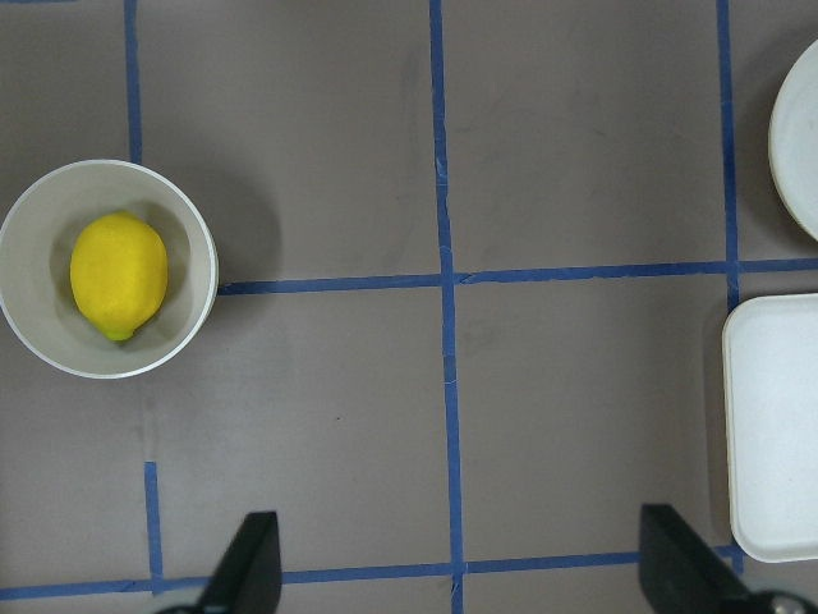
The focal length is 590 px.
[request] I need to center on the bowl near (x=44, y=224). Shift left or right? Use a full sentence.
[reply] To line up with the bowl near (x=44, y=224), the gripper must shift left.
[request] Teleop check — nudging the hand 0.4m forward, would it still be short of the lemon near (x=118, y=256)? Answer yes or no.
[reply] no
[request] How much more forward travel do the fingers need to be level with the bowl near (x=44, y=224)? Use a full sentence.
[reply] For the fingertips to be even with the bowl near (x=44, y=224), the arm must advance 27.8cm.
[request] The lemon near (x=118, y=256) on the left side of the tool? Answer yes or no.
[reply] yes
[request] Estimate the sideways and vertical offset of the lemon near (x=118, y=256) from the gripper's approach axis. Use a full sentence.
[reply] In the end effector's frame, pointing the fingers straight at the lemon near (x=118, y=256) calls for a shift of 21.9cm left and 6.4cm up.
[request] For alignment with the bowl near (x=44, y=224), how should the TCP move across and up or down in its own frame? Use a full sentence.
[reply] The sideways and vertical offset from the gripper's axis to the bowl near (x=44, y=224) is 27.8cm left and 8.7cm up.
